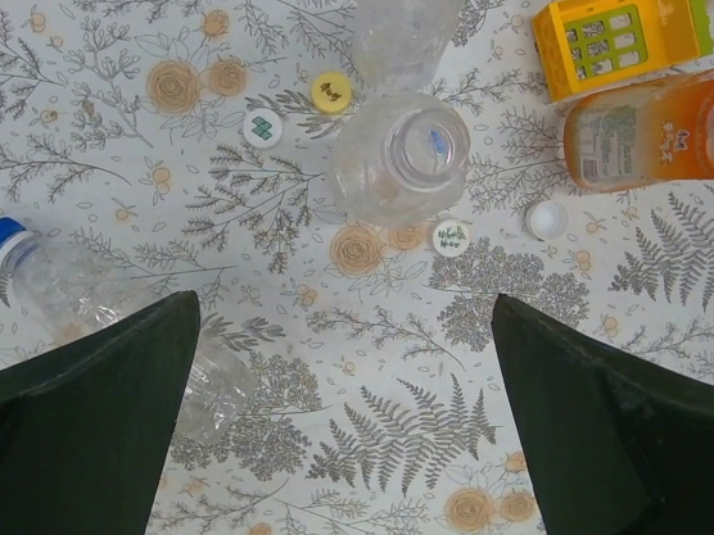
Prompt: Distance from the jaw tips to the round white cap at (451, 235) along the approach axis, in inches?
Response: approximately 6.5 in

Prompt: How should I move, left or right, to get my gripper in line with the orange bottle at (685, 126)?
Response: right

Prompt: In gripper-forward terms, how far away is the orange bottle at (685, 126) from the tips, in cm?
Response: approximately 12.2 cm

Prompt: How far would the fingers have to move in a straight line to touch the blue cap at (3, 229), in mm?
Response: approximately 305 mm

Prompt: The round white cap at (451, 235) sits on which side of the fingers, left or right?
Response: right

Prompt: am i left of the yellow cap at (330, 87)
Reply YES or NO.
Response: NO

